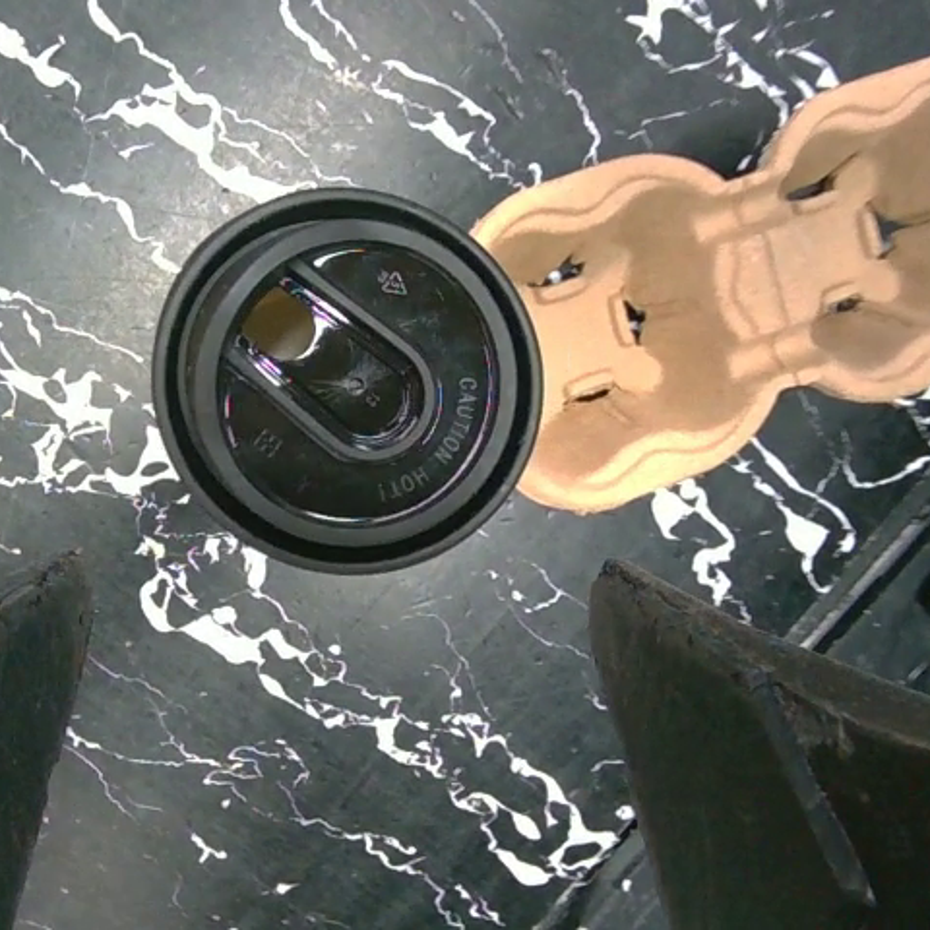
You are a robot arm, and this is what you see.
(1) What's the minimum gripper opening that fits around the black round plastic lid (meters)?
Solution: 0.086 m
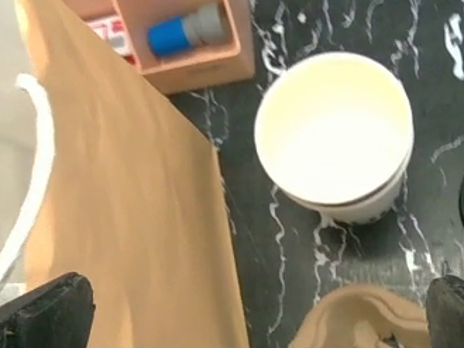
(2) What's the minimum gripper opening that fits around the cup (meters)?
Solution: 0.091 m
